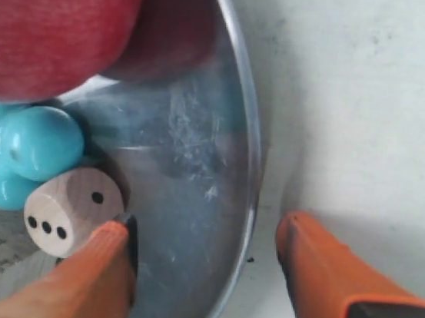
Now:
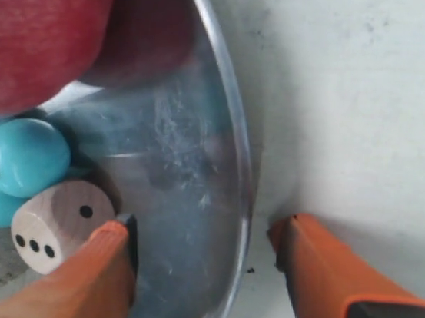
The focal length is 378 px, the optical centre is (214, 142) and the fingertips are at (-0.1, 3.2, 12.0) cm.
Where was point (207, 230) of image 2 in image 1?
[213, 219]
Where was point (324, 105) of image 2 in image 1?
[329, 108]
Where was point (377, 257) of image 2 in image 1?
[369, 251]
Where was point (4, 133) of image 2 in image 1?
[25, 118]
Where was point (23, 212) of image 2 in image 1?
[38, 194]
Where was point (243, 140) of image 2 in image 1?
[255, 138]
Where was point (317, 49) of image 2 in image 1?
[326, 57]
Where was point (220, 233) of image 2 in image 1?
[225, 222]
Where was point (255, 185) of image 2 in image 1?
[261, 179]
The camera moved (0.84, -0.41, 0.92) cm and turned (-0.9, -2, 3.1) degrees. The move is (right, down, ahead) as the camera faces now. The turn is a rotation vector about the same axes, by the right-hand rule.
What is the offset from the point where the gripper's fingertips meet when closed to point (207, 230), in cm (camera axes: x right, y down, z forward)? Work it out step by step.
Match in image 1: (213, 219)
Lens distortion: small
Without the rotation = (213, 219) rotated by (0.9, 2, -3.1) degrees = (230, 212)
Shift in x = 230 - 207 = 23 px
Pixels from centre = 230 - 214 = 16 px
Depth = (focal length * move right - pixels from centre * move ahead) / shift = (378 * 0.84 - 16 * 0.92) / 23 = (317.52 - 14.72) / 23 = 302.8 / 23 = 13.2 cm
Right of the camera = (x - centre x) * depth / focal length = (207 - 214) * 13.2 / 378 = -0.2 cm
Down from the camera = (y - centre y) * depth / focal length = (230 - 142) * 13.2 / 378 = 3.1 cm
From the fingertips = (right, down, depth) - fingertips = (-0.2, 3.1, 13.2) - (-0.1, 3.2, 12.0) = (-0.1, -0.1, 1.2) cm
Would closing now pinch that exact spot? maybe
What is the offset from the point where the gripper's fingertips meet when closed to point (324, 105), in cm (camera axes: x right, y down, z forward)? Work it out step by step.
Match in image 1: (329, 108)
Lens distortion: small
Without the rotation = (329, 108) rotated by (0.9, 2, -3.1) degrees = (342, 95)
Shift in x = 342 - 324 = 18 px
Pixels from centre = 342 - 214 = 128 px
Depth = (focal length * move right - pixels from centre * move ahead) / shift = (378 * 0.84 - 128 * 0.92) / 18 = (317.52 - 117.76) / 18 = 199.76 / 18 = 11.1 cm
Right of the camera = (x - centre x) * depth / focal length = (324 - 214) * 11.1 / 378 = 3.2 cm
Down from the camera = (y - centre y) * depth / focal length = (105 - 142) * 11.1 / 378 = -1.1 cm
From the fingertips = (right, down, depth) - fingertips = (3.2, -1.1, 11.1) - (-0.1, 3.2, 12.0) = (3.3, -4.3, -0.9) cm
Would closing now pinch that exact spot? no
